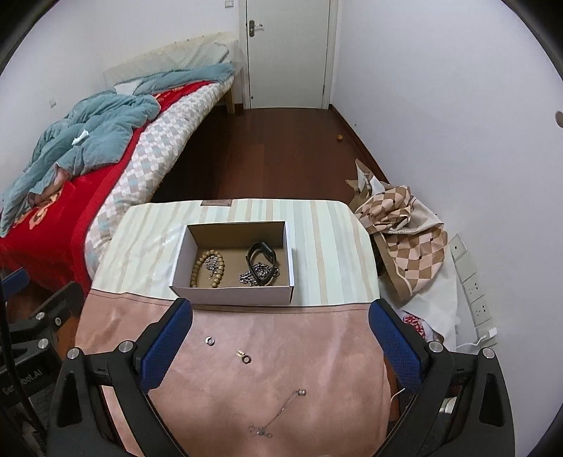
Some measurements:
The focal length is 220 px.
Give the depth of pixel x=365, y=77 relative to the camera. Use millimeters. Somewhere near 1147 mm.
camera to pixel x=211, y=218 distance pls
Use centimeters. 45.2 cm.
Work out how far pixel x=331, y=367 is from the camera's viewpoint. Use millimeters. Around 276 mm.
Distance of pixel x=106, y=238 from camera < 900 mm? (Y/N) Y
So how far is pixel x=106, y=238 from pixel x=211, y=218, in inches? Just about 11.4 in.
